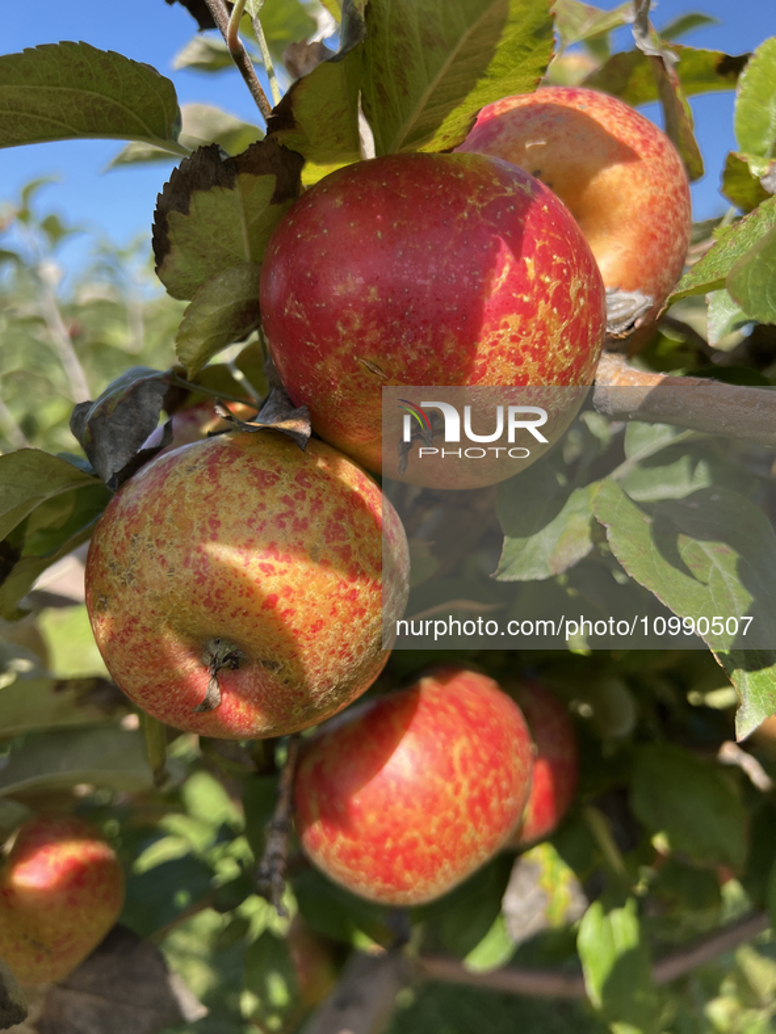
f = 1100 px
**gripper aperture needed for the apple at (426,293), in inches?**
~2.7 in

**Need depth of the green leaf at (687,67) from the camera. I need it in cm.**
~32.6 cm

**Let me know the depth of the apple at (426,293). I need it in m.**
~0.218 m

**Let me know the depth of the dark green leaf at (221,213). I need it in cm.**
~23.7 cm

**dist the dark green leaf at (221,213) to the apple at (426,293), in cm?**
~5.2 cm

